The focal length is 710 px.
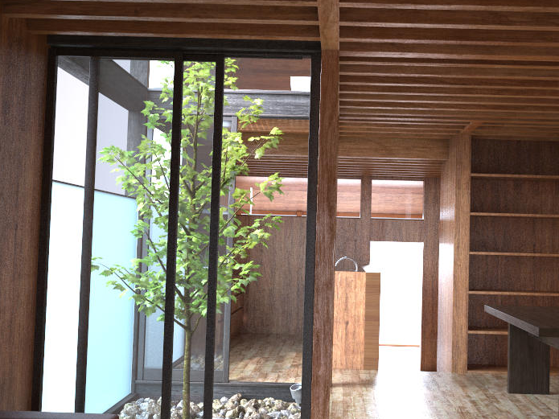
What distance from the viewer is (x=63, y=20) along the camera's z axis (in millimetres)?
3888

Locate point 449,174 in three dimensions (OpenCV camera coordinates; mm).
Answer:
(1731, -353, 7173)

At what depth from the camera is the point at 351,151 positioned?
24.1ft

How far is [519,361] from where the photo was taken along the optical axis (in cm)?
580

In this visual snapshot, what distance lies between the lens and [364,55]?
4087mm

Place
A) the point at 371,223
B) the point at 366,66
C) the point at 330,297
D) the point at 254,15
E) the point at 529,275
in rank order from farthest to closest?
1. the point at 371,223
2. the point at 529,275
3. the point at 366,66
4. the point at 330,297
5. the point at 254,15

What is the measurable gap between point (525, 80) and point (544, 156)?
2670 mm

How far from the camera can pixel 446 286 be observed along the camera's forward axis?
281 inches

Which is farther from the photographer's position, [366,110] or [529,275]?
[529,275]

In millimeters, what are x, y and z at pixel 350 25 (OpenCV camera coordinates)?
(352, -916, 3528)

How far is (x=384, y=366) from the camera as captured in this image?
9.53 m

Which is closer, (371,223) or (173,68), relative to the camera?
(173,68)

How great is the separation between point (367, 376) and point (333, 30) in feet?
12.4

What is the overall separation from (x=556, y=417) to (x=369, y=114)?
9.09 feet

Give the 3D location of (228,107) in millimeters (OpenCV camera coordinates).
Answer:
(-439, -879, 6184)

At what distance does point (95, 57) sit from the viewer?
4.16m

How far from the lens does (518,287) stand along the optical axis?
708 cm

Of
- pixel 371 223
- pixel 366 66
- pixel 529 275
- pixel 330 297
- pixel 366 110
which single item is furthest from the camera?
pixel 371 223

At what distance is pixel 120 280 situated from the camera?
13.4ft

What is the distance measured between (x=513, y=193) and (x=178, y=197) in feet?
13.8

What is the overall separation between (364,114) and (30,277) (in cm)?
316

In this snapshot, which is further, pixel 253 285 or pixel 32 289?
pixel 253 285

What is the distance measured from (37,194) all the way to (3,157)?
0.45 metres
